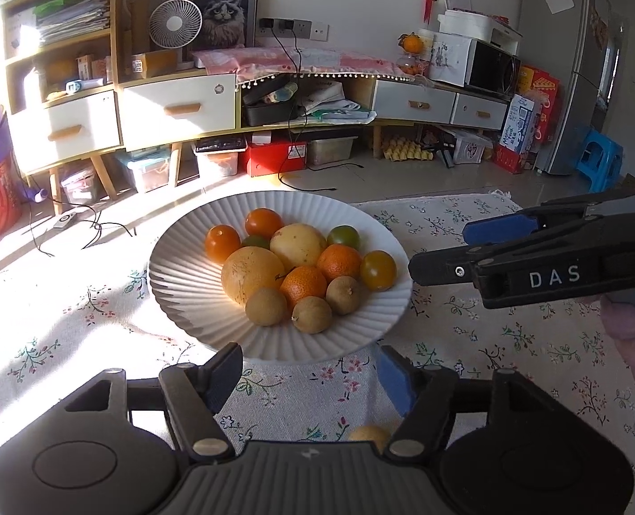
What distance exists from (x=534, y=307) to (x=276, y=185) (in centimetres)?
94.1

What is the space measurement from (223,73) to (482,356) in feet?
3.26

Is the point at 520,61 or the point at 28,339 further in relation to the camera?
the point at 520,61

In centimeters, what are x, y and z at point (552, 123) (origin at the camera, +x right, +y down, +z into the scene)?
(135.0, -78.8, 144.7)

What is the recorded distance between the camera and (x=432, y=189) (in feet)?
4.03

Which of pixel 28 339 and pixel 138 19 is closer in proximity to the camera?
pixel 28 339

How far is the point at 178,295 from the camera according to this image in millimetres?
219

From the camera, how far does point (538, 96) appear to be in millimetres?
1365

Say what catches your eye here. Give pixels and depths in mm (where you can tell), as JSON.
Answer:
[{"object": "small yellow fruit", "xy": [368, 438]}, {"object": "yellow-orange tomato", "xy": [378, 270], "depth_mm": 235}, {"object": "green tomato", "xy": [343, 237], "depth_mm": 274}, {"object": "white ribbed plate", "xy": [173, 290], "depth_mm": 220}, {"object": "flowered cloth", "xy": [521, 339], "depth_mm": 250}, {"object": "large yellow fruit", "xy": [252, 272], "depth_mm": 230}]

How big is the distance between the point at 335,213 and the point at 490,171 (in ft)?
5.09

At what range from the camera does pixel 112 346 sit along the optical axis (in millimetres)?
201

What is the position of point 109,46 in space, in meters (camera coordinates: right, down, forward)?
(-0.661, -0.698, 0.756)

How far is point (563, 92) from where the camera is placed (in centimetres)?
134.7

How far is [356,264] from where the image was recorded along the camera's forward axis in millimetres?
248

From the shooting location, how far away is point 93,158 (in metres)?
0.84

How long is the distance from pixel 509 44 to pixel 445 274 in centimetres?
177.2

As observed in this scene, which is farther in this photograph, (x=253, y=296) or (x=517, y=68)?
(x=517, y=68)

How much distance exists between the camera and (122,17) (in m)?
0.68
